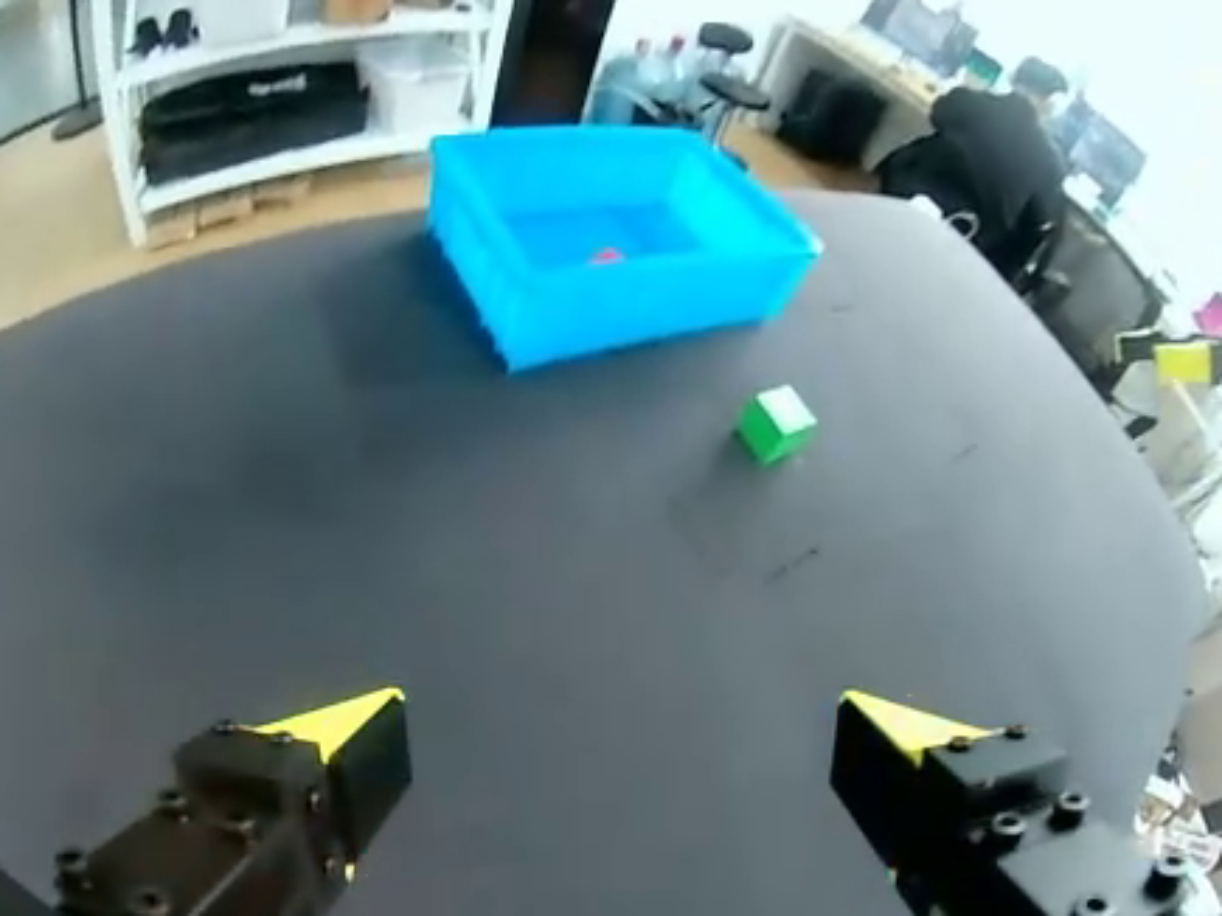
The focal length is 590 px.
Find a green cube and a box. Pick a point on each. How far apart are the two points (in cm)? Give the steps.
Green cube: pixel (776, 420), depth: about 32.3 cm
Box: pixel (650, 302), depth: about 33.3 cm
Difference across the image: about 9.9 cm
Depth difference = 33.3 - 32.3 = 1.0 cm
Distance = sqrt(difference across the image^2 + depth difference^2) = sqrt(9.9^2 + 1.0^2) = 10.0 cm
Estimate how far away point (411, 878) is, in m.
0.178
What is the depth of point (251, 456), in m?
0.256
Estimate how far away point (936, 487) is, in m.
0.378
